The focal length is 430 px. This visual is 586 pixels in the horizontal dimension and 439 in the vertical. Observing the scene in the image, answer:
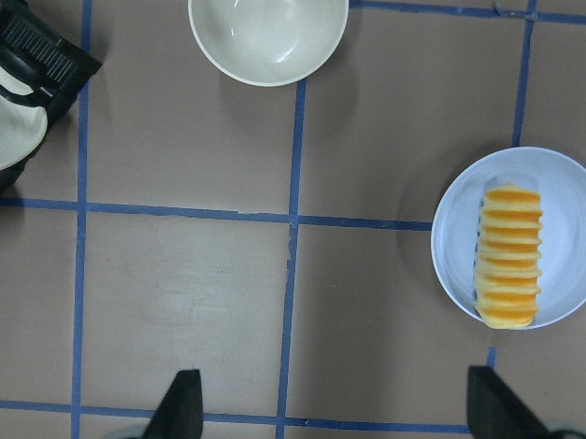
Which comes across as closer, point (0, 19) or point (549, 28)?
point (0, 19)

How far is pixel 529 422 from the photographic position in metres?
0.110

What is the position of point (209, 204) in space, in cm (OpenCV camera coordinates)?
(-9.4, -1.7, 49.1)

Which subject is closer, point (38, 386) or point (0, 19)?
point (0, 19)

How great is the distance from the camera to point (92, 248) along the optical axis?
496 mm

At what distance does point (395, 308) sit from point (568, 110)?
0.969 ft

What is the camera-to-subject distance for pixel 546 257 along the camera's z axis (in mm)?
494

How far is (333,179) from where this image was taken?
0.488 m

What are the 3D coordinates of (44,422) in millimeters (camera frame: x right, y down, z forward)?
(-294, 240, 512)

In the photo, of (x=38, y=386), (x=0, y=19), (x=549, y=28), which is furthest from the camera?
(x=38, y=386)

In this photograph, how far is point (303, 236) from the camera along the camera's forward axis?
0.494 m

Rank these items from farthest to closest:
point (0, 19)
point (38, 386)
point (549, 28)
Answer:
point (38, 386), point (549, 28), point (0, 19)

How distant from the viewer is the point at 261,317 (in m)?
0.501

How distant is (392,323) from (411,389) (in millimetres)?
84

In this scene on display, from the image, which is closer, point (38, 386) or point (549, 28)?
point (549, 28)

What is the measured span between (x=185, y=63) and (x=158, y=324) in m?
0.296

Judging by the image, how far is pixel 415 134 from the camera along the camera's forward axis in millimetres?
484

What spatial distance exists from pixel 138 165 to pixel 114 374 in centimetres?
24.4

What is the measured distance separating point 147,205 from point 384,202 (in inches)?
10.57

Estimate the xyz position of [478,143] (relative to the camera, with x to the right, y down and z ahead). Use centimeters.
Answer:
(20.9, -8.6, 48.5)

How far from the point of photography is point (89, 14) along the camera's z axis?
1.557 ft

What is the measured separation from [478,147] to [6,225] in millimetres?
542

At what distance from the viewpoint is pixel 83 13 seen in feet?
1.556
